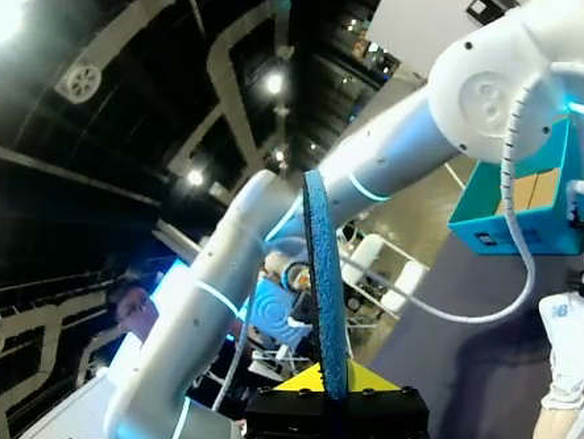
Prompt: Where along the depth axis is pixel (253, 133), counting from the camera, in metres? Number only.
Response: 7.66

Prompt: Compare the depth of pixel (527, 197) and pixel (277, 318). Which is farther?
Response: pixel (277, 318)

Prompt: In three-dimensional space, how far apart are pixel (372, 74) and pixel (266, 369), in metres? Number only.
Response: 7.18

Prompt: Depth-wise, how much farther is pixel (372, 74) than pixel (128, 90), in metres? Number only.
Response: 2.42

